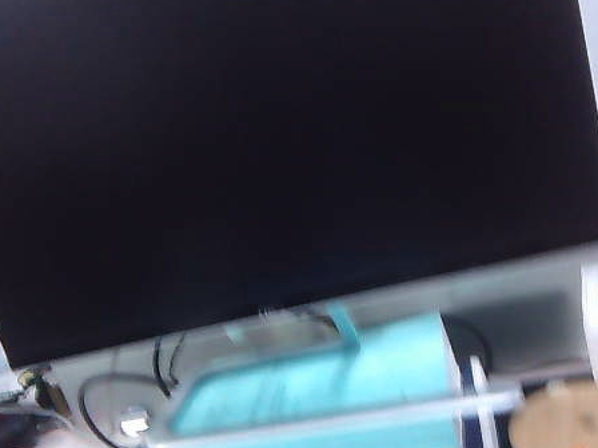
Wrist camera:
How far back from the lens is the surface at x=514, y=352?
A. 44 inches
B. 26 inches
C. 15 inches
B.
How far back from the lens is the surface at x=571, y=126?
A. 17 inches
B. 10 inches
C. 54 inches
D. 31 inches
A.
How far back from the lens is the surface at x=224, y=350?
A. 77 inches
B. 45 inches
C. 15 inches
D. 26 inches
D.
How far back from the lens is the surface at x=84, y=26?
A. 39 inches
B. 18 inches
B.
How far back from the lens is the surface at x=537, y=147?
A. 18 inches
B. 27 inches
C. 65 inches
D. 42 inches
A.
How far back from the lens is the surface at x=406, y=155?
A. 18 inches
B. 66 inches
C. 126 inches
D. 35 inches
A.
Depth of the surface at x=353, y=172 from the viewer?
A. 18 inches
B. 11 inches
A.
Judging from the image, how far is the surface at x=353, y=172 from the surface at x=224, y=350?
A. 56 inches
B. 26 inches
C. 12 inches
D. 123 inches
C.
